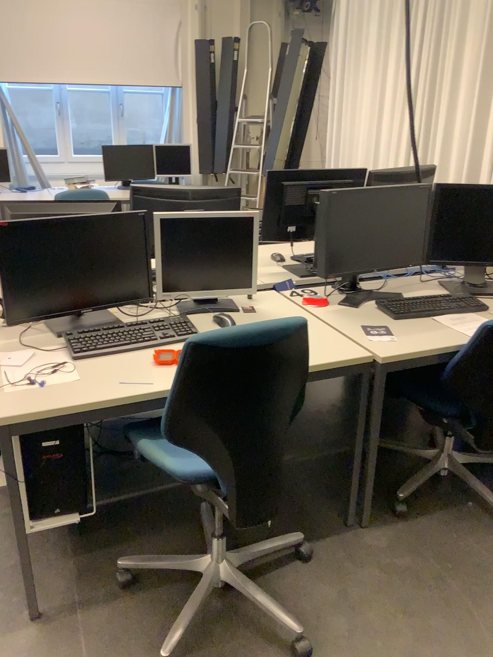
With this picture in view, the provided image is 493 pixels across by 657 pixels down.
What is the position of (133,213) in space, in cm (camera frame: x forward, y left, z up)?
(211, 43, 42)

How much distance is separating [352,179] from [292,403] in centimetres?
173

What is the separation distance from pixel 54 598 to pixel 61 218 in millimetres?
1291

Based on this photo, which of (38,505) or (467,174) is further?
(467,174)

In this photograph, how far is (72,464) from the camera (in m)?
1.86

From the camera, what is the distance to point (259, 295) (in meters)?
2.47

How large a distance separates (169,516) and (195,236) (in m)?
1.11

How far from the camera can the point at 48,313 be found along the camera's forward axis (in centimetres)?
200

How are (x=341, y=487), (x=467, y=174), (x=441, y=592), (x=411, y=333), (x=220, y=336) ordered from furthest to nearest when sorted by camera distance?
(x=467, y=174) → (x=341, y=487) → (x=411, y=333) → (x=441, y=592) → (x=220, y=336)

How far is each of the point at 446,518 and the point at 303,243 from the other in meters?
1.54

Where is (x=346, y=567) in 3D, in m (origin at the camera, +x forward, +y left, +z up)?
(1.93, -0.36, -0.87)

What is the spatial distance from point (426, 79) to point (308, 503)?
270 centimetres

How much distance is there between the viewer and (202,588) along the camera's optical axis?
1661 mm

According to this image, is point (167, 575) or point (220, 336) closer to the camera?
point (220, 336)

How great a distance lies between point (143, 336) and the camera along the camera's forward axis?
77.0 inches

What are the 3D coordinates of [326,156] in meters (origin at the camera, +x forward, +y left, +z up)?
(4.68, -0.69, 1.41)

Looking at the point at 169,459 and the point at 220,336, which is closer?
the point at 220,336

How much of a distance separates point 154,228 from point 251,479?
1.10 meters

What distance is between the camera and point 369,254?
2.38 m

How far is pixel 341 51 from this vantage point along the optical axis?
4309 millimetres

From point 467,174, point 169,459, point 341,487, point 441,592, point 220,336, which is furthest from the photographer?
point 467,174

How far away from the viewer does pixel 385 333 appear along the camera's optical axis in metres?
2.06

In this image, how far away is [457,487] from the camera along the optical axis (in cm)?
233
